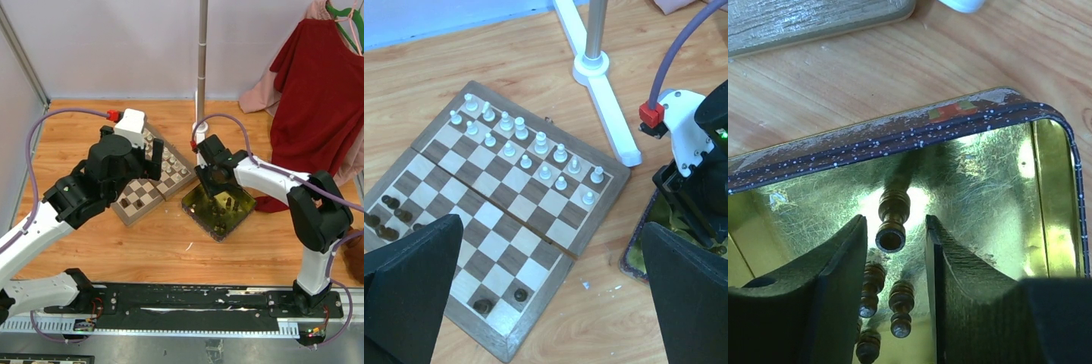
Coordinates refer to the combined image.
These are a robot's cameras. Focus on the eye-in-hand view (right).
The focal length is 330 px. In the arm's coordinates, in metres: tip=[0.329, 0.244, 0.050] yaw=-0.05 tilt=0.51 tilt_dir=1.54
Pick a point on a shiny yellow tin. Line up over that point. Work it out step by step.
Shiny yellow tin: at (892, 136)
Where the gripper would land: (895, 223)
Gap right in the picture ≈ 0.000 m
Gap up in the picture ≈ 0.042 m
Picture right, in the arm's axes = (cos(yaw), sin(yaw)) = (cos(-0.05), sin(-0.05)) = (0.999, -0.050)
Picture up, in the arm's axes = (-sin(yaw), cos(yaw)) = (0.050, 0.999)
Move = gap right × picture right + gap up × picture up = 0.000 × (0.999, -0.050) + 0.042 × (0.050, 0.999) = (0.002, 0.042) m
Target = tip + move = (0.329, 0.244) + (0.002, 0.042) = (0.331, 0.286) m
Length of the move = √(0.002² + 0.042²) = 0.042 m
Already lined up (within 0.02 m)? 0.042 ≥ 0.02, so no
